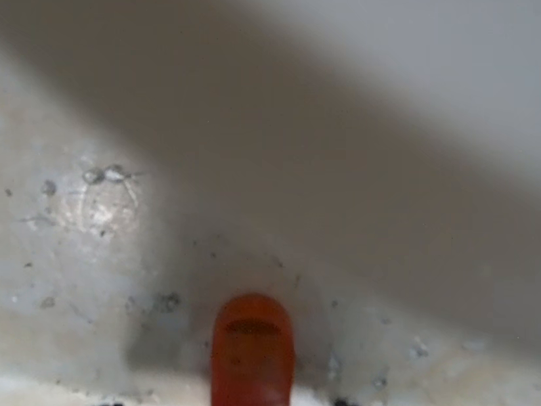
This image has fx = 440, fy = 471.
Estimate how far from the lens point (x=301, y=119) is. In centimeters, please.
7.9
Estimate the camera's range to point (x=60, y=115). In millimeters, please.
74
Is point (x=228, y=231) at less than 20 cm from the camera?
Yep.
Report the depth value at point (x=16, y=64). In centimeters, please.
7.0
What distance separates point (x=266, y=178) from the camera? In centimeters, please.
8.3
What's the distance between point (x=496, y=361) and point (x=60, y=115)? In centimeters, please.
10.2
